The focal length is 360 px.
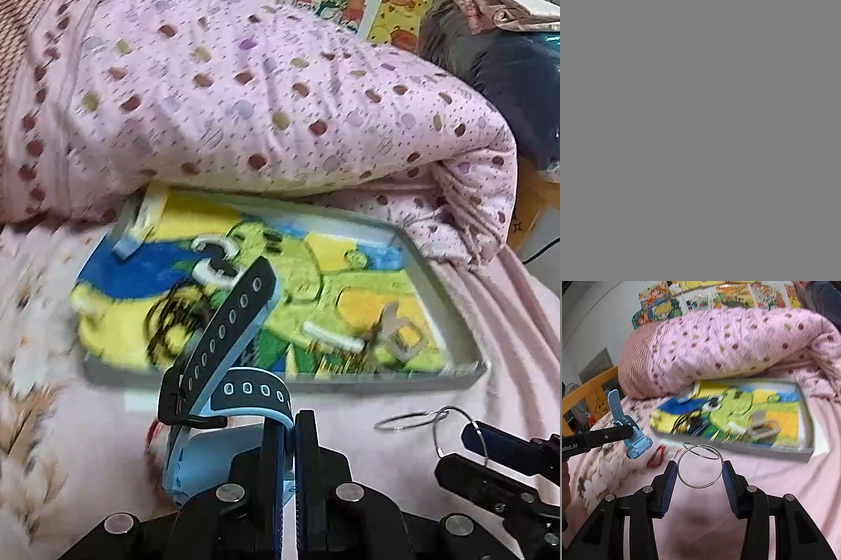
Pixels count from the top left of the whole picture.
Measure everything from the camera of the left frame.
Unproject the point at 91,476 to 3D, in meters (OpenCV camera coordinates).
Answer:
(-0.114, 0.112, 0.167)

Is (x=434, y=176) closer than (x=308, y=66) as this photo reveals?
No

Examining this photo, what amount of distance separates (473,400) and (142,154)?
0.394 m

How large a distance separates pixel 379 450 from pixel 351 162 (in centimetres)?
29.1

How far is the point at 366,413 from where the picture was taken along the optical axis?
0.261m

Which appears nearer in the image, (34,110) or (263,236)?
(34,110)

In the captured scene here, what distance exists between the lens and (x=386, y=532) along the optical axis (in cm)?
5.6

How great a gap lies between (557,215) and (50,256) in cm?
75.8

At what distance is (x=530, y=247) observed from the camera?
55.2 cm

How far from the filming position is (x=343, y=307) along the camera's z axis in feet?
1.177

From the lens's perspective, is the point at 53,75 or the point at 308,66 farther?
the point at 308,66

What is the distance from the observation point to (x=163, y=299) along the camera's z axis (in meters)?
0.300

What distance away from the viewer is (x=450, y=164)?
46.2cm

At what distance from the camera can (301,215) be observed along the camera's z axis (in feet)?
1.456

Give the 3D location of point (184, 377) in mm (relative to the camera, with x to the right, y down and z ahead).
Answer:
(-29, 29, 104)

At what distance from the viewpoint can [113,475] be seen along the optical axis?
0.172m

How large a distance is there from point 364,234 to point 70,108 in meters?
0.379

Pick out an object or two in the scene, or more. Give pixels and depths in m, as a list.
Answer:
- dark perforated strap (224, 334): 0.093 m
